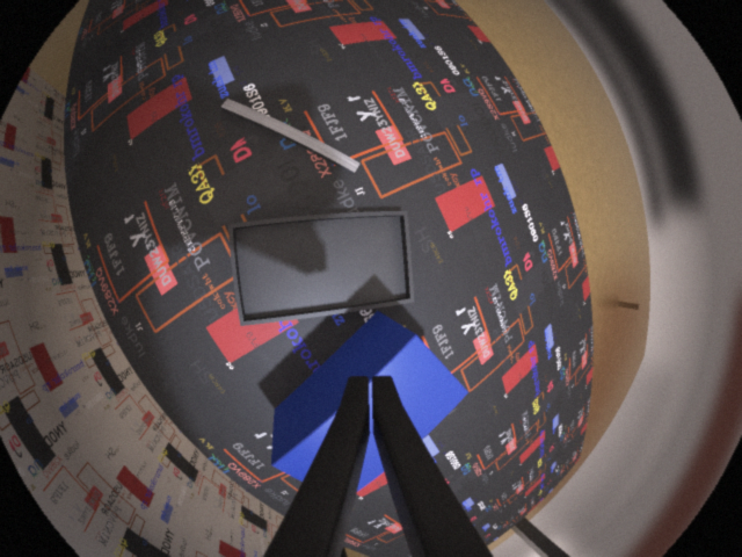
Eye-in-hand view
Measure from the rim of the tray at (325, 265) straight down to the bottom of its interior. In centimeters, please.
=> approx. 0.9 centimeters
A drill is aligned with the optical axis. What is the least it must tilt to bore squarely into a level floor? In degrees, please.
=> approx. 18 degrees
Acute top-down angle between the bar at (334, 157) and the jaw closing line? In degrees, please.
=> approx. 29 degrees
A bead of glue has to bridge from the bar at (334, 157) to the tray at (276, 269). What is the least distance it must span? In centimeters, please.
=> approx. 3.4 centimeters
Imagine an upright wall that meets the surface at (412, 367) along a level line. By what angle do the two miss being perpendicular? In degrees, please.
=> approx. 0 degrees
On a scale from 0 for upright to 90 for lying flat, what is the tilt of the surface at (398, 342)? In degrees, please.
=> approx. 1 degree
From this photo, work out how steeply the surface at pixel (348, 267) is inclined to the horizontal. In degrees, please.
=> approx. 0 degrees
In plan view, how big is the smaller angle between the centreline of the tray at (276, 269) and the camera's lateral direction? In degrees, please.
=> approx. 5 degrees
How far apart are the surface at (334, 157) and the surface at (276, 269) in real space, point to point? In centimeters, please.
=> approx. 10.0 centimeters
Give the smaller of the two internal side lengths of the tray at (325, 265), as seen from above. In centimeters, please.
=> approx. 6.9 centimeters
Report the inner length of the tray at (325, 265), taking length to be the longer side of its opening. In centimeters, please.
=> approx. 13.4 centimeters
